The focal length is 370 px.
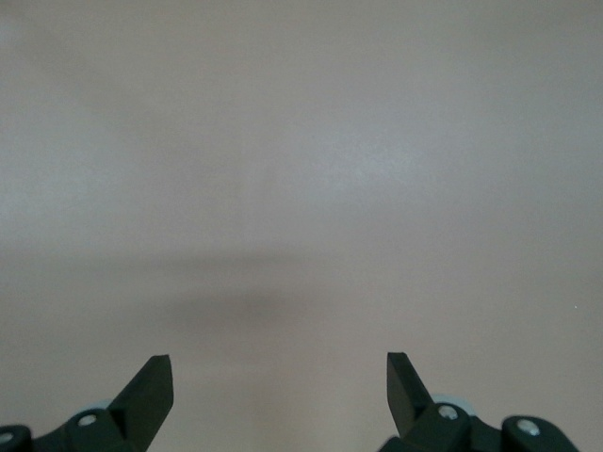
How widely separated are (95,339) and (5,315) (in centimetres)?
17.3

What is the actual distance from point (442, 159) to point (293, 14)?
1.121ft

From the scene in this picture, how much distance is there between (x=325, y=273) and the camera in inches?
24.82

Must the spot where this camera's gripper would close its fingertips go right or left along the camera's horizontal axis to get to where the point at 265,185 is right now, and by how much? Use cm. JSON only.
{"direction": "left", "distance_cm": 5.5}

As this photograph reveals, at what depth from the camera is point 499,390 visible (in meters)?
0.64

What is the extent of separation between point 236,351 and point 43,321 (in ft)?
1.16

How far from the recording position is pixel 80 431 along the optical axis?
0.325 ft

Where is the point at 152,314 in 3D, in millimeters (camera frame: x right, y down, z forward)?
(-269, 154, 644)

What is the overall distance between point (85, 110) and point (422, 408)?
0.70 metres

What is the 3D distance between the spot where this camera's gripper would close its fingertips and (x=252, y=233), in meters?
0.47

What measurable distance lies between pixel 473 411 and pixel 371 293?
0.915 feet

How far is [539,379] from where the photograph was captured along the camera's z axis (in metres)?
0.63

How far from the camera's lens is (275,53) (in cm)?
59.8

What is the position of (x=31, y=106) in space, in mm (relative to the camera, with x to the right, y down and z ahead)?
(-467, -207, 619)

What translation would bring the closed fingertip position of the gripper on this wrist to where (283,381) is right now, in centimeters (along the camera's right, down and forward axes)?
(-2.6, 21.6, 48.5)

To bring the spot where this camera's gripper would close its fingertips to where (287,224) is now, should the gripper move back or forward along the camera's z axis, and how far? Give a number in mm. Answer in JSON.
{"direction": "forward", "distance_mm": 462}

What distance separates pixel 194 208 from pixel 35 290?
330 mm

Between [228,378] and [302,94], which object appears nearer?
[302,94]

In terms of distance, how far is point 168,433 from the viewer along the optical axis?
26.07 inches

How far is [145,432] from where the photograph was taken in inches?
4.95

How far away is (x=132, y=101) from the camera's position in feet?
2.01

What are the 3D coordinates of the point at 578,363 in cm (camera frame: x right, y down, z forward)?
(47.9, 23.8, 62.9)

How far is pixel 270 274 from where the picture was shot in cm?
63.3
